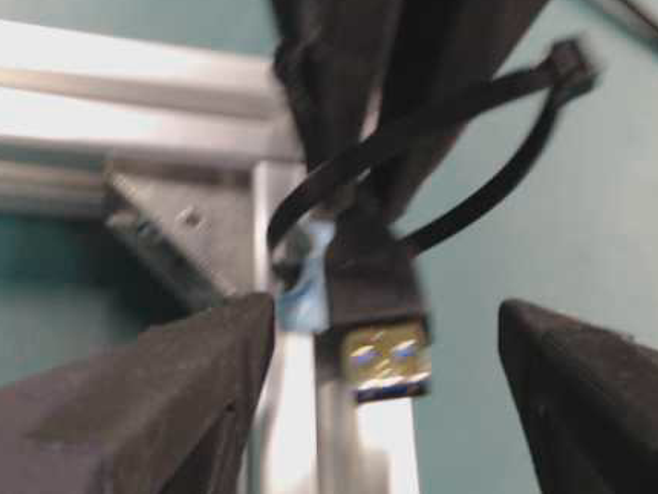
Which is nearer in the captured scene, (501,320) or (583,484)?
(583,484)

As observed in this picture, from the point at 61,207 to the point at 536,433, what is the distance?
123 millimetres

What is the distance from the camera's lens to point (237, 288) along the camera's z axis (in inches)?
7.51

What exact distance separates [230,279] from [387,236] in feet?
0.126

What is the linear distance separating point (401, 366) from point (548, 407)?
28 mm

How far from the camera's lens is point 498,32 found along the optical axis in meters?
0.152

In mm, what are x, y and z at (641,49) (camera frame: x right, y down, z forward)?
(97, -61, 300)

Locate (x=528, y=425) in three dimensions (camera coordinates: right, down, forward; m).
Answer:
(0.031, 0.028, 0.149)

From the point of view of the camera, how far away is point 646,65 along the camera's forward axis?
0.973ft

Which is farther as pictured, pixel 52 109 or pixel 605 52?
pixel 605 52

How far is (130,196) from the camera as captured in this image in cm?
20.1

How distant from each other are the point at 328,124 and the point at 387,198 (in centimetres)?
2.0

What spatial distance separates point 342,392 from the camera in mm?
183

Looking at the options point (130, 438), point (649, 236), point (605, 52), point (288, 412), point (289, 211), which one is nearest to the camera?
point (130, 438)

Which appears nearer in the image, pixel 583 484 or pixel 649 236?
pixel 583 484

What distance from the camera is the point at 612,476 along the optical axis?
102 mm

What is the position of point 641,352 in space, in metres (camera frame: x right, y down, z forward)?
(0.041, 0.014, 0.126)

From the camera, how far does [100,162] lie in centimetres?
20.6

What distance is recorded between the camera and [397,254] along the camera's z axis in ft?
0.547

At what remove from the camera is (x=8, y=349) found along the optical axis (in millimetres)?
204

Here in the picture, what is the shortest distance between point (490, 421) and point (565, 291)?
4.4 centimetres

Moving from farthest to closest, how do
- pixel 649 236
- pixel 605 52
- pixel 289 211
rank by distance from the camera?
pixel 605 52, pixel 649 236, pixel 289 211
